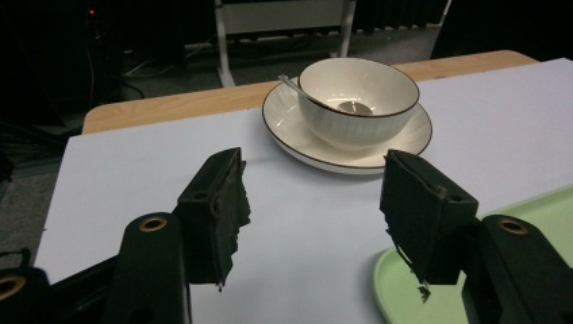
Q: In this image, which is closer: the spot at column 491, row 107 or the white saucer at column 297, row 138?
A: white saucer at column 297, row 138
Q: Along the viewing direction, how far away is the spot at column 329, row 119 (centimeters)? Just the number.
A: 25.4
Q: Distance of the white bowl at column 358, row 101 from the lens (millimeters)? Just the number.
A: 327
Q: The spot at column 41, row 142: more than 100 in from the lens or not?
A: no
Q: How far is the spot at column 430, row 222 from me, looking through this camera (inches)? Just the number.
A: 3.0
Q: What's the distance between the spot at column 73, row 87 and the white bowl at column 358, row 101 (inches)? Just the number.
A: 53.6
